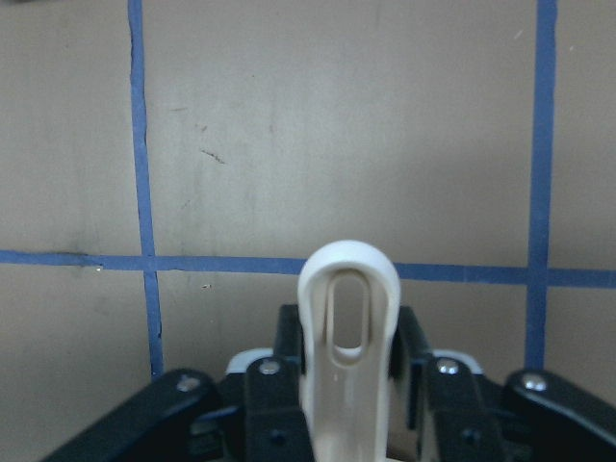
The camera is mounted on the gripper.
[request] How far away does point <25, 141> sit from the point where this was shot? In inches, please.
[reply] approx. 12.2 inches
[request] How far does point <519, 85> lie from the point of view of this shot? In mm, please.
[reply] approx. 224 millimetres
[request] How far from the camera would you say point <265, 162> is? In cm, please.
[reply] approx. 26.3 centimetres
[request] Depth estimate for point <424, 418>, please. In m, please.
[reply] approx. 0.099 metres
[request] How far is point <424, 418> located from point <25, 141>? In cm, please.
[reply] approx. 32.5 centimetres
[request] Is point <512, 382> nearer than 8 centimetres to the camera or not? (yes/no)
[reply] no
